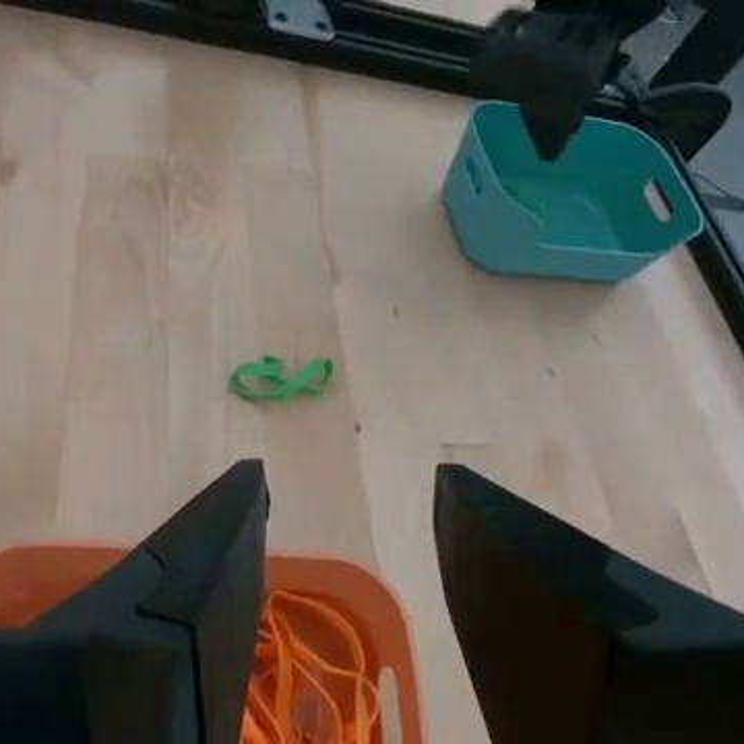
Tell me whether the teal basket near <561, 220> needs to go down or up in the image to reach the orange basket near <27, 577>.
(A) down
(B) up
(A) down
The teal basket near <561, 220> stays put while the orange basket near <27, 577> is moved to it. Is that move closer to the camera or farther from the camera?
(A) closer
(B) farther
(B) farther
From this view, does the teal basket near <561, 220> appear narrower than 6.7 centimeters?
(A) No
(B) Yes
(A) No
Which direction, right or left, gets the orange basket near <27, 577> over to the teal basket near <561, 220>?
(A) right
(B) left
(A) right
